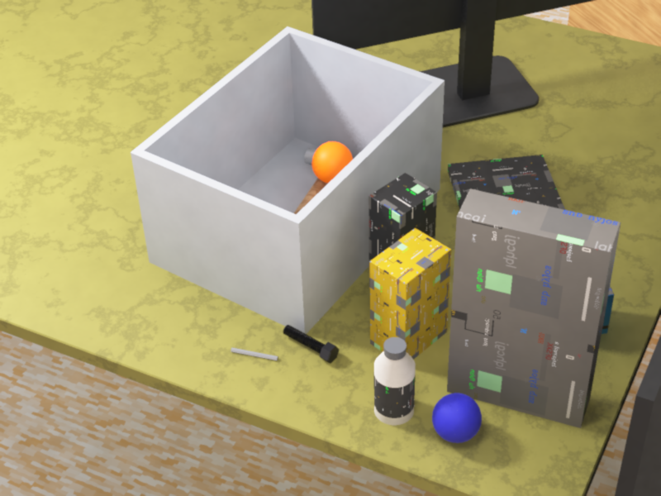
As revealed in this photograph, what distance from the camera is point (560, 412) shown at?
66.29 inches

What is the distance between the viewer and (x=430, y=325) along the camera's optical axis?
1.78 m

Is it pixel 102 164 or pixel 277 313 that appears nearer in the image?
pixel 277 313

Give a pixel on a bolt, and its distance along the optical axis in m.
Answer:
(313, 344), 1.794 m

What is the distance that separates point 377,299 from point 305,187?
400 millimetres

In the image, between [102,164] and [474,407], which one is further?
[102,164]

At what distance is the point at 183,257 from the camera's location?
189.6 cm

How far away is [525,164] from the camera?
6.877 ft

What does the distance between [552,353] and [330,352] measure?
330 mm

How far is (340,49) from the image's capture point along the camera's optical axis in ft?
6.57

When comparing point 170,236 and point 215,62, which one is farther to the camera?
point 215,62

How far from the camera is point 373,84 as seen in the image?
78.83 inches

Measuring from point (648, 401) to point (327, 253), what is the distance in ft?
1.95

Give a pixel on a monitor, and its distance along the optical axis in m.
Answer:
(412, 18), 2.127 m

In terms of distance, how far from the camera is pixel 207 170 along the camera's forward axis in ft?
6.51

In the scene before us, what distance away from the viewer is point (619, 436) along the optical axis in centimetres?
269.7

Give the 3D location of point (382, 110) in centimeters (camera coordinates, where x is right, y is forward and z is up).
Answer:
(8.5, 202.5, 22.5)

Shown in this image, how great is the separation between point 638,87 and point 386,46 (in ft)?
1.59

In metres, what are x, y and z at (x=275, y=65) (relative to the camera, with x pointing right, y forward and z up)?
(-0.091, 2.043, 0.301)
